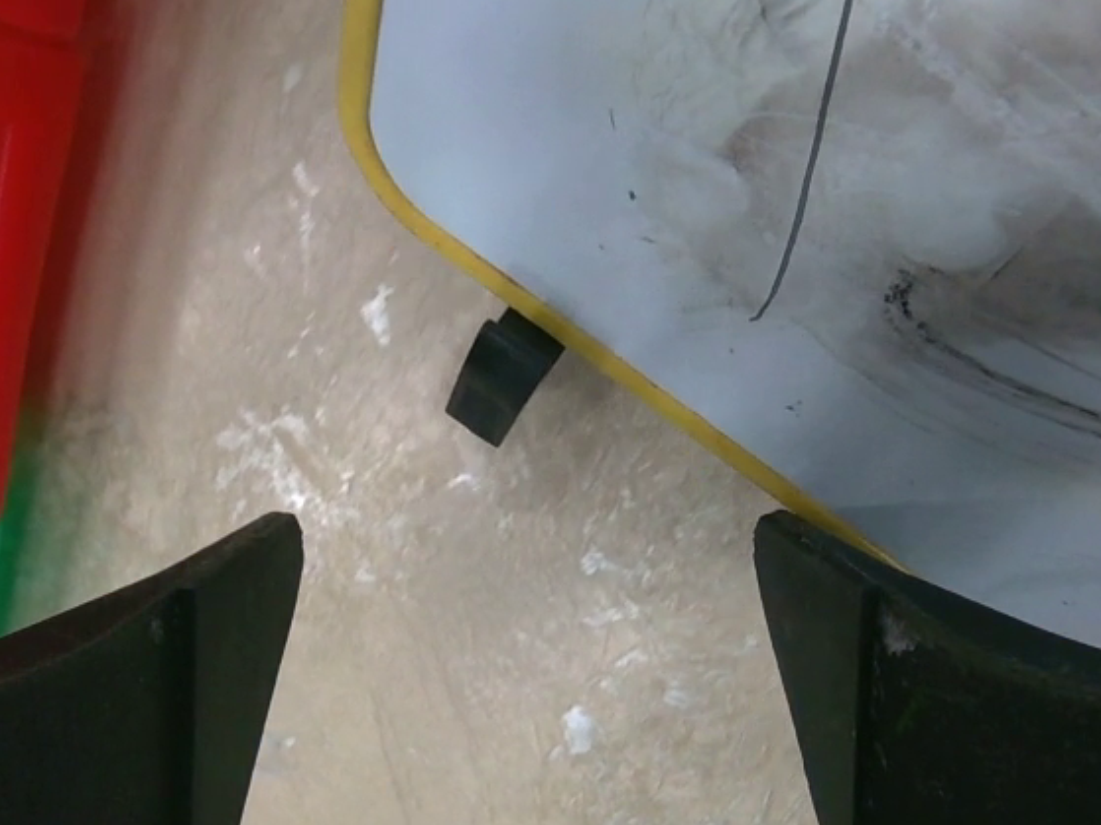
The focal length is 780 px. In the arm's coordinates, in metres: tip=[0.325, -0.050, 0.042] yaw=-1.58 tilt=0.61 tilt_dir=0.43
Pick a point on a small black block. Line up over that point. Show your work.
Small black block: pixel (505, 377)
Spot straight below the gripper: (566, 471)
Gap right in the image ≈ -0.009 m
Gap up in the image ≈ 0.025 m
Image right, in the arm's axes = (cos(yaw), sin(yaw)) = (cos(-1.58), sin(-1.58)) = (-0.009, -1.000)
Image up, in the arm's axes = (-sin(yaw), cos(yaw)) = (1.000, -0.009)
Move = gap right * image right + gap up * image up = -0.009 * (-0.009, -1.000) + 0.025 * (1.000, -0.009) = (0.025, 0.009) m
Target = tip + move = (0.325, -0.050) + (0.025, 0.009) = (0.350, -0.041) m
Distance to move = sqrt(0.025^2 + 0.009^2) = 0.027 m
Lined up to begin with (within 0.02 m)? 0.027 >= 0.02, so no
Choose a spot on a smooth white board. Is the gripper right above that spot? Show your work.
Smooth white board: pixel (678, 160)
Spot straight below the gripper: (566, 471)
Gap right in the image ≈ 0.022 m
Gap up in the image ≈ 0.066 m
Image right, in the arm's axes = (cos(yaw), sin(yaw)) = (cos(-1.58), sin(-1.58)) = (-0.009, -1.000)
Image up, in the arm's axes = (-sin(yaw), cos(yaw)) = (1.000, -0.009)
Move = gap right * image right + gap up * image up = 0.022 * (-0.009, -1.000) + 0.066 * (1.000, -0.009) = (0.066, -0.023) m
Target = tip + move = (0.325, -0.050) + (0.066, -0.023) = (0.391, -0.073) m
Distance to move = sqrt(0.066^2 + (-0.023)^2) = 0.070 m
Lined up (within 0.02 m)? 0.070 >= 0.02, so no
